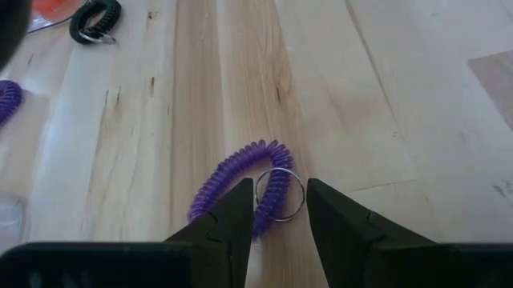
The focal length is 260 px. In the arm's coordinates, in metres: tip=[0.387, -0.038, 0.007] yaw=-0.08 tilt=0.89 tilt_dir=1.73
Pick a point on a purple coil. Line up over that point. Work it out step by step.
Purple coil: at (255, 151)
Where the gripper would land: (290, 203)
Error right in the picture ≈ -0.015 m
Error up in the picture ≈ 0.028 m
Picture right, in the arm's axes = (cos(yaw), sin(yaw)) = (cos(-0.08), sin(-0.08)) = (0.997, -0.080)
Picture up, in the arm's axes = (-sin(yaw), cos(yaw)) = (0.080, 0.997)
Move = error right * picture right + error up * picture up = -0.015 * (0.997, -0.080) + 0.028 * (0.080, 0.997) = (-0.013, 0.029) m
New position = tip + move = (0.387, -0.038) + (-0.013, 0.029) = (0.374, -0.009) m
Distance to move = sqrt((-0.013)^2 + 0.029^2) = 0.032 m
Lined up before the move (within 0.02 m)? 0.032 >= 0.02, so no
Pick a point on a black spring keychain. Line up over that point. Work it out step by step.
Black spring keychain: at (93, 34)
Where the gripper would land: (290, 203)
Error right in the picture ≈ -0.154 m
Error up in the picture ≈ 0.152 m
Picture right, in the arm's axes = (cos(yaw), sin(yaw)) = (cos(-0.08), sin(-0.08)) = (0.997, -0.080)
Picture up, in the arm's axes = (-sin(yaw), cos(yaw)) = (0.080, 0.997)
Move = error right * picture right + error up * picture up = -0.154 * (0.997, -0.080) + 0.152 * (0.080, 0.997) = (-0.141, 0.164) m
New position = tip + move = (0.387, -0.038) + (-0.141, 0.164) = (0.246, 0.126) m
Distance to move = sqrt((-0.141)^2 + 0.164^2) = 0.216 m
Lined up before the move (within 0.02 m)? 0.216 >= 0.02, so no
